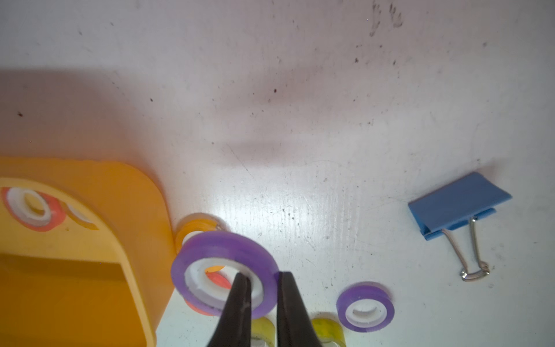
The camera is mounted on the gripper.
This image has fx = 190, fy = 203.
how much deeper in the frame is the point at 432,239 than the purple roll at 223,249
Roughly is fine. Reply in plain English.
Around 8 centimeters, I think.
what is distance of the point at 93,213 to the camera
Roughly is fine. Reply in plain English.
I'd estimate 11 centimeters.
Which sits in front relative to the camera, the point at 120,29 or the point at 483,289? Reply in plain English.
Looks like the point at 120,29.
At what distance from the camera does the point at 301,109 appear? Roughly is fine. Reply in plain English.
That's 14 centimeters.
Distance from the point at 432,239 to the point at 425,211? Roughly is fine. Reply in plain English.
I'd say 4 centimeters.
Give me the range from the camera to the point at 401,62. Roughly is fine. Reply in plain English.
Estimated at 12 centimeters.
Checking: how far is the point at 425,211 from my camera right now? Roughly is fine. Reply in plain English.
Around 15 centimeters.
